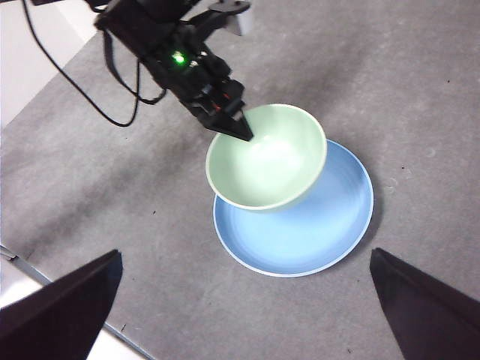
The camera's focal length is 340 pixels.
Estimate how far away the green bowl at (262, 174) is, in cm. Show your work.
Actual size ~ 13.6 cm
Edge pixels: (219, 196), (316, 120)
Size in the image = sqrt((316 - 219)**2 + (196 - 120)**2) = 123 px
Depth = focal length * actual size / size in the image = 340 * 13.6 / 123 = 37.6 cm
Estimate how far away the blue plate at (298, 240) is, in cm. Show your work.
Actual size ~ 18.6 cm
Edge pixels: (229, 253), (370, 182)
Size in the image = sqrt((370 - 229)**2 + (253 - 182)**2) = 158 px
Depth = focal length * actual size / size in the image = 340 * 18.6 / 158 = 40.0 cm
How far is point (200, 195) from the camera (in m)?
0.49
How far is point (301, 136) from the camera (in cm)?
39.4
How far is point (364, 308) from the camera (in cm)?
35.5
